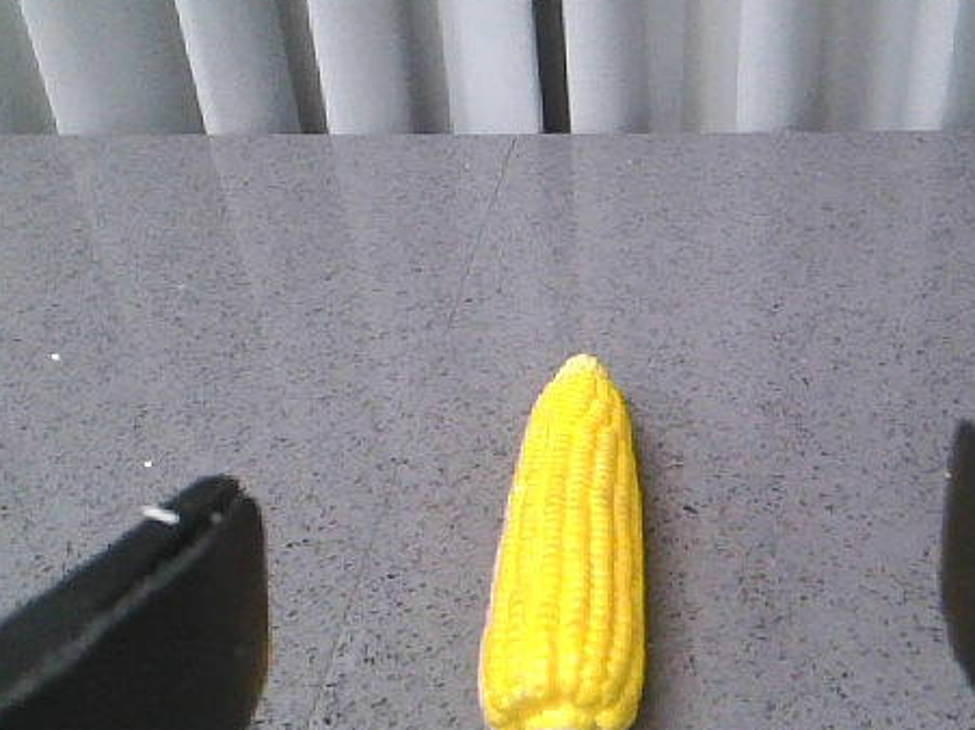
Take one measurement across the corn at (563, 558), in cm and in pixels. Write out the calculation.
True size ≈ 4.8 cm
Opposite edges: (498, 558), (643, 558)
Size in the image = 643 − 498 = 145 px
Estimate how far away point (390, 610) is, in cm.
38.6
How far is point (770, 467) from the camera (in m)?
0.44
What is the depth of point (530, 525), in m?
0.36
